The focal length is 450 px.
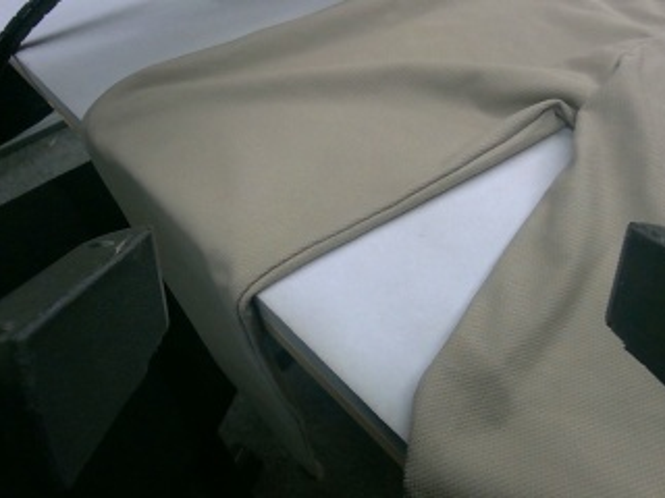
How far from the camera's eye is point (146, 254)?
3.35 inches

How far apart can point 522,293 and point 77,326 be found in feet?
0.418

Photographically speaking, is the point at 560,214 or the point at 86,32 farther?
the point at 86,32

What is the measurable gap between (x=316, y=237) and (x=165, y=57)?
175 millimetres

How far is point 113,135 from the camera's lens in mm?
228

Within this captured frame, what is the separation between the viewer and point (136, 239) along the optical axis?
0.275 feet

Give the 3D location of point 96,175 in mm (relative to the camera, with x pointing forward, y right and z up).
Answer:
(354, -180, 57)

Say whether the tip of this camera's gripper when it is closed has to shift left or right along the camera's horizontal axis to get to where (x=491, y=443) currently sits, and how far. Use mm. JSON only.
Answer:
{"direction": "right", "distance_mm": 29}

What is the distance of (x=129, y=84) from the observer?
24.9 centimetres

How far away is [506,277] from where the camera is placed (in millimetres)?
150

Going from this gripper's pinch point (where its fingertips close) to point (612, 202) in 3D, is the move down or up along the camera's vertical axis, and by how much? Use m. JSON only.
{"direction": "up", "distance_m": 0.024}

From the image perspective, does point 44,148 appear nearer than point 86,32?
No

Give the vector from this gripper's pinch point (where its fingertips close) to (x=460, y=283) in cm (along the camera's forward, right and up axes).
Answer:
(4.1, 2.9, -0.5)

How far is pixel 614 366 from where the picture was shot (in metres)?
0.128

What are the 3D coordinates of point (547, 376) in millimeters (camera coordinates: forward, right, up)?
(129, 63, -38)

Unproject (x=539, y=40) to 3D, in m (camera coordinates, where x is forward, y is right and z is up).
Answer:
(0.236, 0.111, 0.112)

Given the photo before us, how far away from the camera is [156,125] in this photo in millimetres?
229

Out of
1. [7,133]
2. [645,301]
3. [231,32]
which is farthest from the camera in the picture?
[7,133]

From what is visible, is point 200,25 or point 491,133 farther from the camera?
point 200,25

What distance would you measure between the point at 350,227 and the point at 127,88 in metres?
0.162

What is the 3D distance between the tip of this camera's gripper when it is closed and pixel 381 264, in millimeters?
49

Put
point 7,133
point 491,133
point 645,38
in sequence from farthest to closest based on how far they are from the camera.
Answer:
point 7,133, point 645,38, point 491,133

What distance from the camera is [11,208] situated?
1.123 feet

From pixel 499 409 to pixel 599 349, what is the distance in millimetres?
37

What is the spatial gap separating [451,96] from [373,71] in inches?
1.79

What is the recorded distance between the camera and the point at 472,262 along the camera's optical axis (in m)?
0.157

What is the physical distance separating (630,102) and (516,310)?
125 mm
